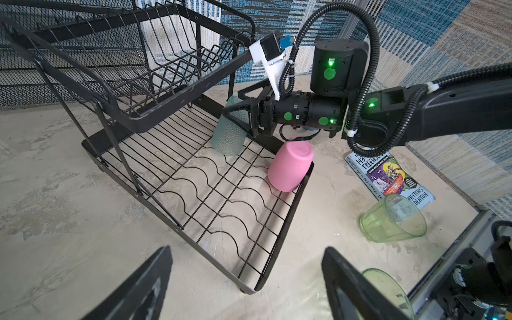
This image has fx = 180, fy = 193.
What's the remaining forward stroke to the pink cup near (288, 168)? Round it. 0.25 m.
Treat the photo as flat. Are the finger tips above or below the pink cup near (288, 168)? In the photo, the finger tips are below the pink cup near (288, 168).
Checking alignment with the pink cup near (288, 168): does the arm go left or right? I'm going with right.
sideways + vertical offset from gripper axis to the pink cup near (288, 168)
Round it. Move the gripper 0.08 m right and 0.09 m down.
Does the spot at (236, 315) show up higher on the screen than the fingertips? No.
